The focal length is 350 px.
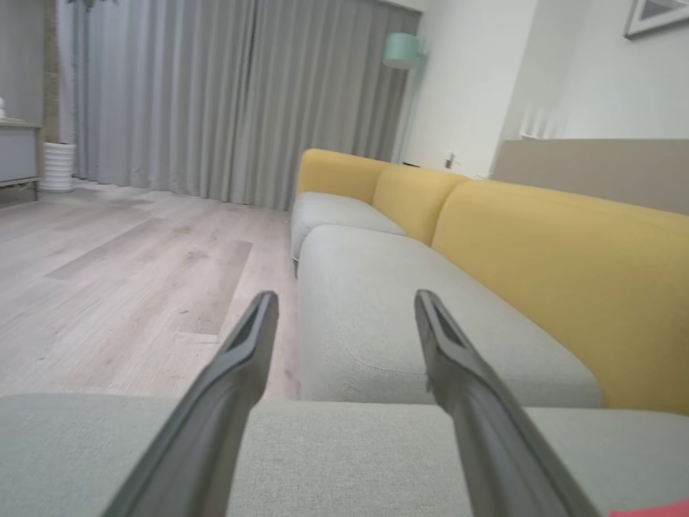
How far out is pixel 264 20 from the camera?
315.3cm

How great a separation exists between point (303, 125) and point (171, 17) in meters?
1.420

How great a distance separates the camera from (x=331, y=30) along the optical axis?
3.252 m

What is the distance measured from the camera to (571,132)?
168.8 cm

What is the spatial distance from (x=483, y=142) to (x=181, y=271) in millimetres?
1715

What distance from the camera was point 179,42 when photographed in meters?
3.101

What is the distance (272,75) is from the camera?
129.66 inches

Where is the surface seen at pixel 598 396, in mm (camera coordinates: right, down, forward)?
(511, 278, 679)

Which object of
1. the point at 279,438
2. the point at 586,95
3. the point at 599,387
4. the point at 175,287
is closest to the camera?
the point at 279,438

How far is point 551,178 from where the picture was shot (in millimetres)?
1425

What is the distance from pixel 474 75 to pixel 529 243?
1.561 m

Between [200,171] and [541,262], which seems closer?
[541,262]

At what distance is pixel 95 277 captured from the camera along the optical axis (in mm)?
1417

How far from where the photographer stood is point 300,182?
2.826 metres

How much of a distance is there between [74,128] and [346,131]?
8.184 ft

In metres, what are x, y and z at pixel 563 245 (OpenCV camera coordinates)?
(0.572, -0.035, 0.909)

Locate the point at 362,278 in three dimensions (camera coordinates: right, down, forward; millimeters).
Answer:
(47, 53, 912)

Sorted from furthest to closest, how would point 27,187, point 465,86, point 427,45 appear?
point 427,45, point 27,187, point 465,86

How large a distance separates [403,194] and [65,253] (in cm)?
177.7

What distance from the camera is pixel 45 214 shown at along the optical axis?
207.0 centimetres

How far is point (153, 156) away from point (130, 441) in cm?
361.2

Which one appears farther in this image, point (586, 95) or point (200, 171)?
point (200, 171)

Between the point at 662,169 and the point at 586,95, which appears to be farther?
the point at 586,95
